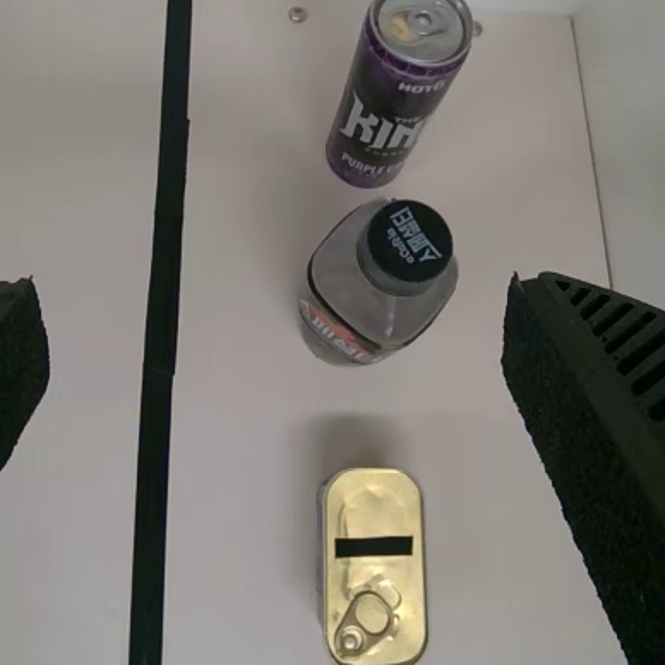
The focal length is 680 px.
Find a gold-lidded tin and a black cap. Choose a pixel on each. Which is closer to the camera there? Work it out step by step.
Gold-lidded tin: pixel (369, 506), depth ≈ 36.7 cm
Black cap: pixel (408, 232), depth ≈ 29.1 cm
Compare the depths: 29.1 < 36.7
Closer: black cap
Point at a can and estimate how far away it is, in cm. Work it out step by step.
Position in the image: (419, 26)
Edge pixels: (349, 69), (443, 97)
Size in pixels = √((443 - 349)² + (97 - 69)²) = 98 px
True size ≈ 5.4 cm
Depth = focal length · true size / size in pixels = 680 · 5.4 / 98 = 37.5 cm
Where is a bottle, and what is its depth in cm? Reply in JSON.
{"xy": [381, 275], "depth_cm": 28.7}
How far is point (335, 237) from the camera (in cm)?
32.7
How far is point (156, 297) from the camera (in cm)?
43.2
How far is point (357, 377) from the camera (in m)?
0.434
